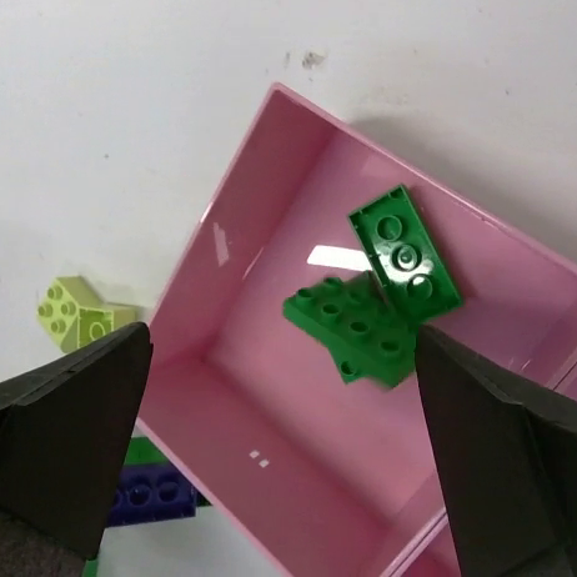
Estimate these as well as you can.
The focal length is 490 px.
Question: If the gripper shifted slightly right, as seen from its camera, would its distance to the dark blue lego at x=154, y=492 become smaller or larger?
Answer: Larger.

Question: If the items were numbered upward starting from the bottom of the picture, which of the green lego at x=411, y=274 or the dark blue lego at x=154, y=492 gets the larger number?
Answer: The green lego.

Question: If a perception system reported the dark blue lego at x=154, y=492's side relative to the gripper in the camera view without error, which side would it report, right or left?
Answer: Left.

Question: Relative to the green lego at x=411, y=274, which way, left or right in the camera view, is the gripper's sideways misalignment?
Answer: Left.

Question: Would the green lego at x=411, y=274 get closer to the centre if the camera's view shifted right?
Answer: Yes.

